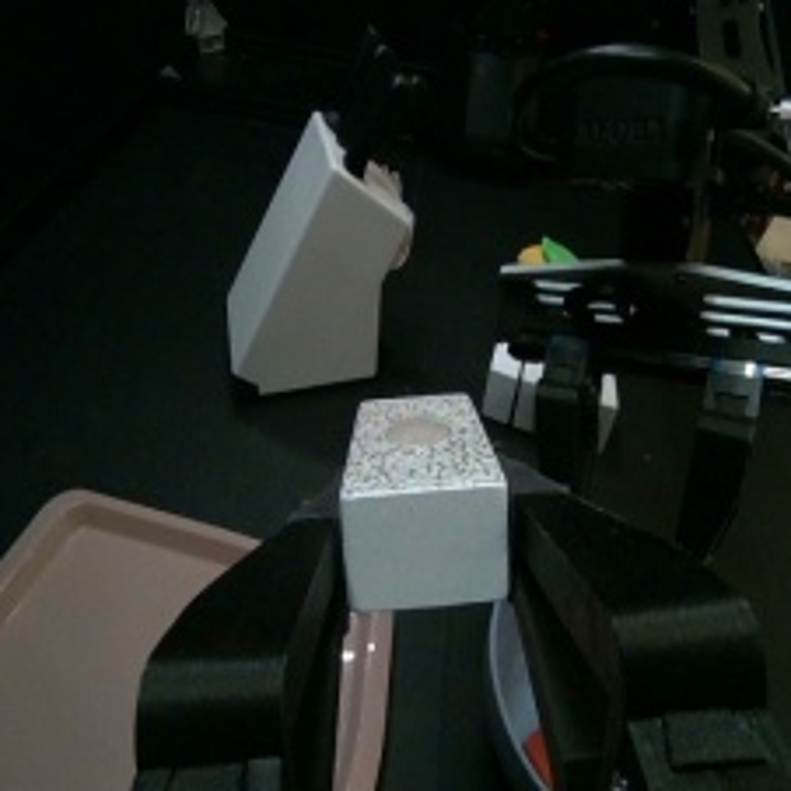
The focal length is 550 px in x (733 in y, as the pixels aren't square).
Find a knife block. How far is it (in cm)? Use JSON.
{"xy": [306, 302], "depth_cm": 36.5}
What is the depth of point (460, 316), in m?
0.462
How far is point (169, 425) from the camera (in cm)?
37.0
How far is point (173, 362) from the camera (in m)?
0.405
